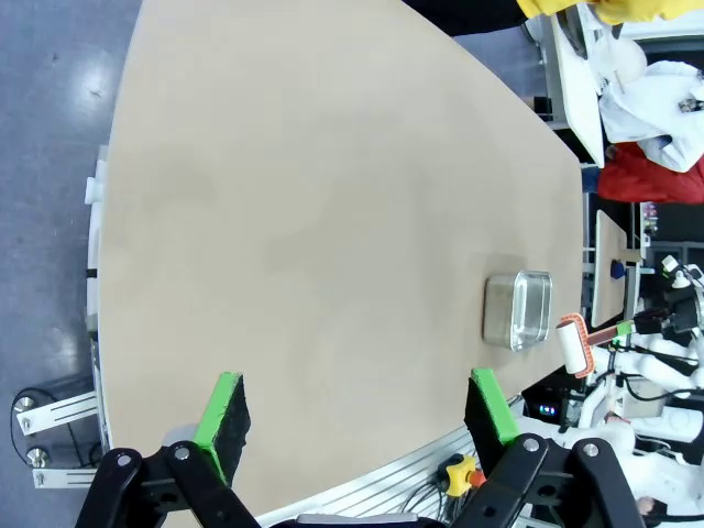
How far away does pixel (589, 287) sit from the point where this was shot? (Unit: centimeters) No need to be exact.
174 cm
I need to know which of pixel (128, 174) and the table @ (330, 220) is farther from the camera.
The table @ (330, 220)
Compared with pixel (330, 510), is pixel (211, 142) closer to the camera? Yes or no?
Yes
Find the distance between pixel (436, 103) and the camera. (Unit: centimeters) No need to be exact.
50 cm
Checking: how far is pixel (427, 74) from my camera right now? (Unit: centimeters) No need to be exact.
48 cm
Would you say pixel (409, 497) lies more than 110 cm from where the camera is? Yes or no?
No
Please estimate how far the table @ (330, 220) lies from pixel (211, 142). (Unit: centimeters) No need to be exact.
14 cm
